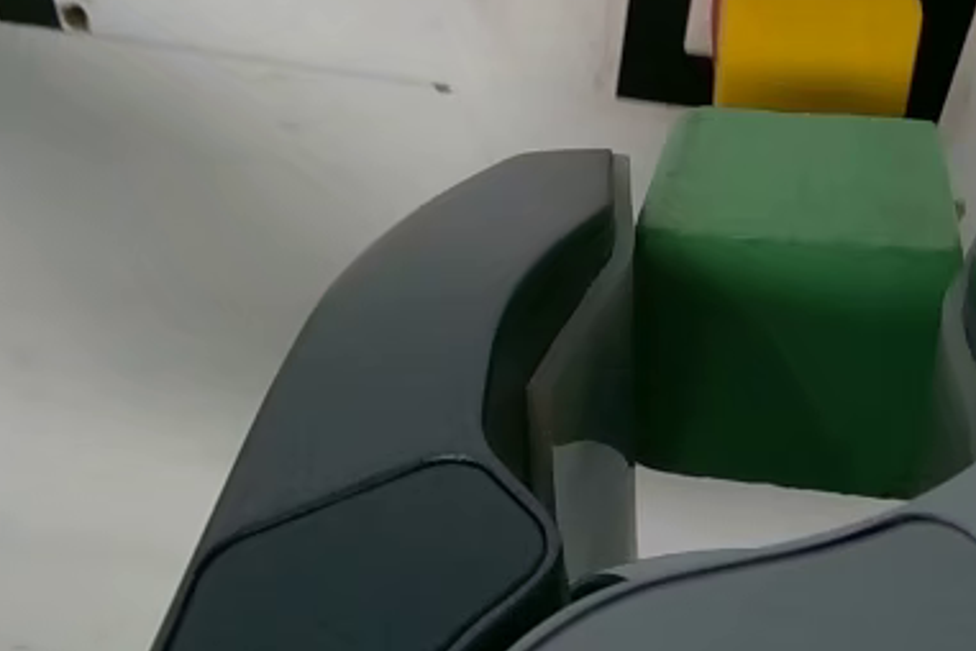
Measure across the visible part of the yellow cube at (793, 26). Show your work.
Actual size ≈ 3.8 cm
Endpoints: (718, 23), (917, 31)
Apparent size = √((917 - 718)² + (31 - 23)²) = 199 px
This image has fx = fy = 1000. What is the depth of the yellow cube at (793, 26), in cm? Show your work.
Distance from the camera = focal length × actual size / apparent size = 1000 × 3.8 / 199 = 19.1 cm
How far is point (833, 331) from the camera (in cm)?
11.3
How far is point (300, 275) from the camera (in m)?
0.348
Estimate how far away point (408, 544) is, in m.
0.071
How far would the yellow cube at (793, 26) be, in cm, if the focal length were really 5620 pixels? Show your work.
Distance from the camera = focal length × actual size / apparent size = 5620 × 3.8 / 199 = 107.3 cm
